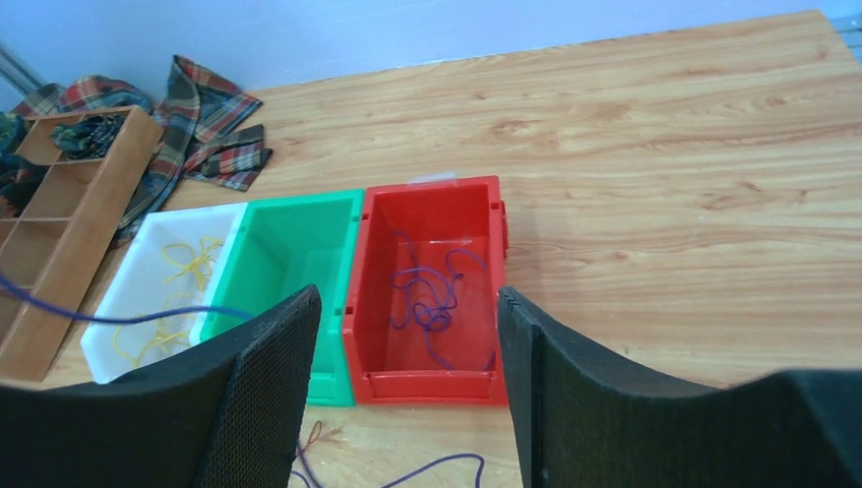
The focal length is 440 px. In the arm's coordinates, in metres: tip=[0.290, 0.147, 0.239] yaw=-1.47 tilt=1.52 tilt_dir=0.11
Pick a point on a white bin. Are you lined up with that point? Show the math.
White bin: at (154, 285)
Where the gripper would land if it went straight down: (489, 447)
Error right in the picture ≈ -0.319 m
Error up in the picture ≈ 0.154 m
Picture right, in the arm's axes = (cos(yaw), sin(yaw)) = (cos(-1.47), sin(-1.47)) = (0.101, -0.995)
Picture up, in the arm's axes = (-sin(yaw), cos(yaw)) = (0.995, 0.101)
Move = error right * picture right + error up * picture up = -0.319 * (0.101, -0.995) + 0.154 * (0.995, 0.101) = (0.121, 0.333) m
Target = tip + move = (0.290, 0.147) + (0.121, 0.333) = (0.411, 0.480) m
Length of the move = sqrt(0.121^2 + 0.333^2) = 0.354 m
Lined up (within 0.02 m)? 0.354 >= 0.02, so no
